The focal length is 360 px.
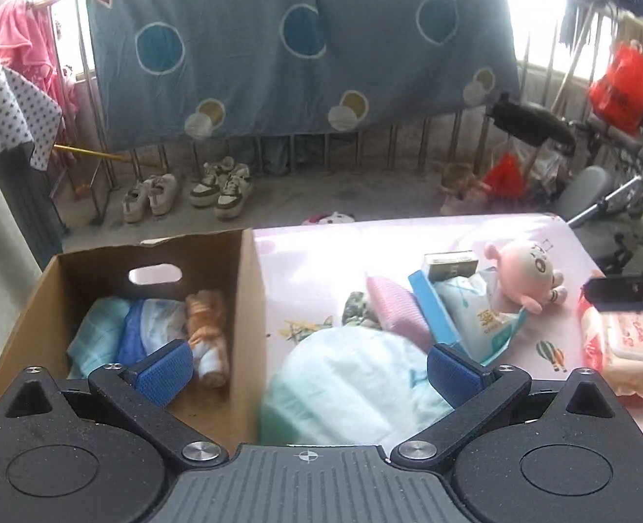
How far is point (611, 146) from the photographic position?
1091 millimetres

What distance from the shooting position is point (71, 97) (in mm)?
1275

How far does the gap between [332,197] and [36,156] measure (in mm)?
1111

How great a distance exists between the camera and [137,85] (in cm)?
120.0

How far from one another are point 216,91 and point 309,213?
0.605m

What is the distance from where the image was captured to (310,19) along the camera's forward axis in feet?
3.644

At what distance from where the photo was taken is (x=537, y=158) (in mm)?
1384

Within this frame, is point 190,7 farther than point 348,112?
No

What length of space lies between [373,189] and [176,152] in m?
0.883

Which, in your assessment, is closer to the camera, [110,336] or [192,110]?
[110,336]

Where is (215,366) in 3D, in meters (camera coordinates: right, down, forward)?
(-0.111, 0.111, 0.365)

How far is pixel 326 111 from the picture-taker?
1365 millimetres

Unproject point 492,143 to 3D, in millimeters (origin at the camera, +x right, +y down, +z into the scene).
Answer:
(816, -553, 1541)

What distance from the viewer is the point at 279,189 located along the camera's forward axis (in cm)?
151.2

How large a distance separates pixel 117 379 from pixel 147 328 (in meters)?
0.334

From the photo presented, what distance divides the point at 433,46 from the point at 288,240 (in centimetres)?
112.8

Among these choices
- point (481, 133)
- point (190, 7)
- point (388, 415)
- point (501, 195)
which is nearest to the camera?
point (388, 415)

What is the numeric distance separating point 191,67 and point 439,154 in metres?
1.137

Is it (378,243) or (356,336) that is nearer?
(356,336)

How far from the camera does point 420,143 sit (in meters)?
1.546

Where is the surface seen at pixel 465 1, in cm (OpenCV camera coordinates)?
(57.1, -100.1, 107.1)

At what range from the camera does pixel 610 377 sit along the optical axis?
319 millimetres

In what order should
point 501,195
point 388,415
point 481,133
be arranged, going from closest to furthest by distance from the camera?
point 388,415 → point 501,195 → point 481,133
